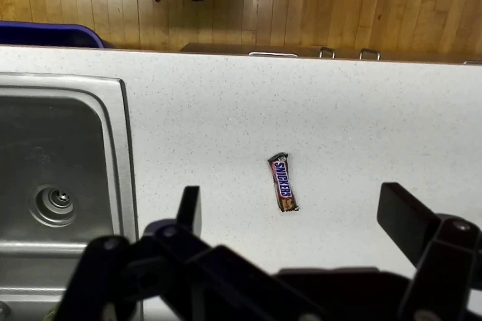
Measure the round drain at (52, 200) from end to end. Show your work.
True size: about 10.1 cm
Edges: (52, 185), (52, 226)
Size in pixels = 226 - 185 = 41 px
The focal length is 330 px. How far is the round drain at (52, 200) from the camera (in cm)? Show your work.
Depth = focal length * true size / size in pixels = 330 * 10.1 / 41 = 81.3 cm
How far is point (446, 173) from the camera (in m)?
0.625
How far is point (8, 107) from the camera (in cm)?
68.3
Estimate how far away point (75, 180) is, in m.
0.755
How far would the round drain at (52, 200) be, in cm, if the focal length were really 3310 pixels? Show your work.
Depth = focal length * true size / size in pixels = 3310 * 10.1 / 41 = 815.4 cm
